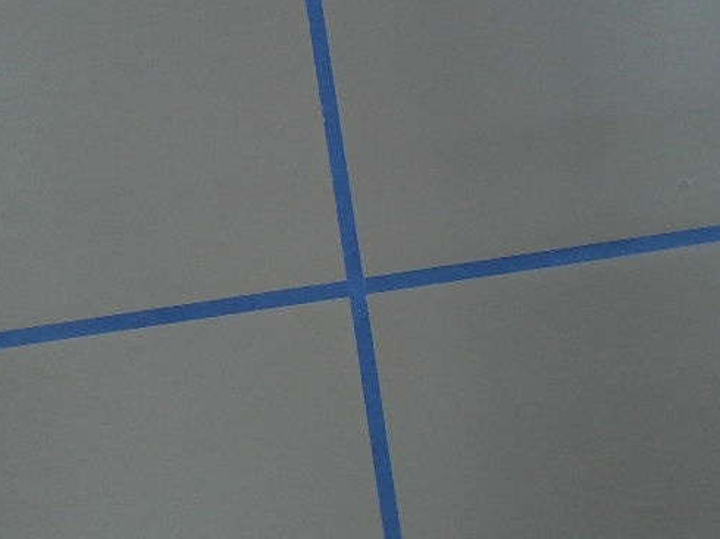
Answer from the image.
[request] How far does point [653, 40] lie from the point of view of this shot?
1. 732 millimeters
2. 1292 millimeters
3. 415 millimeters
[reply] 3.
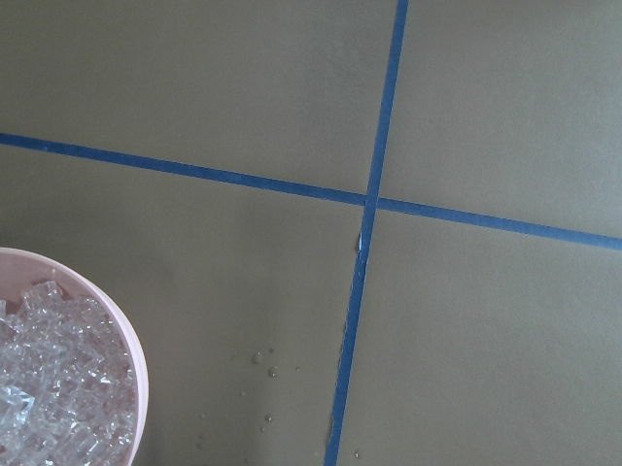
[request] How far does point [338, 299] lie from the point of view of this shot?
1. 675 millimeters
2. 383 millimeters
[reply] 2.
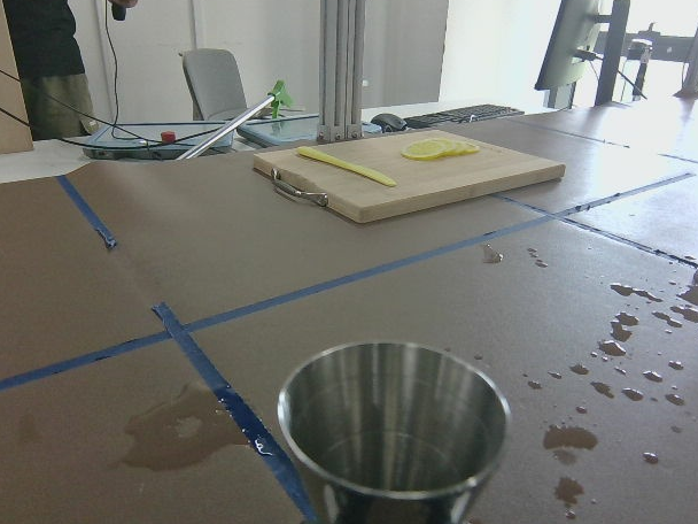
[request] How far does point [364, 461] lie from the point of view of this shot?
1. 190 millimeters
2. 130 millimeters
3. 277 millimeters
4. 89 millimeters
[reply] 1.
